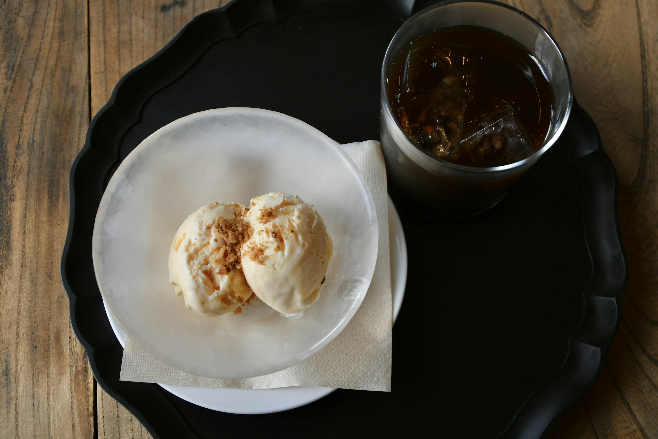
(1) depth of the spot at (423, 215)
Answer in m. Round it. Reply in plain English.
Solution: Approximately 0.26 meters.
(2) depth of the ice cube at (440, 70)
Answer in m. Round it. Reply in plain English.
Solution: Approximately 0.23 meters.
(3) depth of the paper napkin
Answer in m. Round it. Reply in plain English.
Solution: Approximately 0.23 meters.
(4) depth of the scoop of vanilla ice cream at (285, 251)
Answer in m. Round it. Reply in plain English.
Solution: Approximately 0.22 meters.
